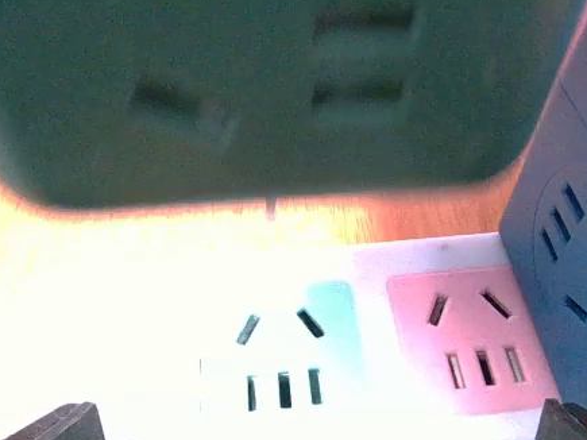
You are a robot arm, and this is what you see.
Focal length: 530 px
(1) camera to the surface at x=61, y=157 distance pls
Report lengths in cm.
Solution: 5 cm
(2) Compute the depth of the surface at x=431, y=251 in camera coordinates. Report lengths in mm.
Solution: 125 mm
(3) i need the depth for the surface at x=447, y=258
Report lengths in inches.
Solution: 5 in
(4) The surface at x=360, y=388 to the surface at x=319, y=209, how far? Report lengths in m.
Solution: 0.08 m
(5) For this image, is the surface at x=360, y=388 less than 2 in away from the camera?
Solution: no
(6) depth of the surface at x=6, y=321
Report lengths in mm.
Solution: 151 mm
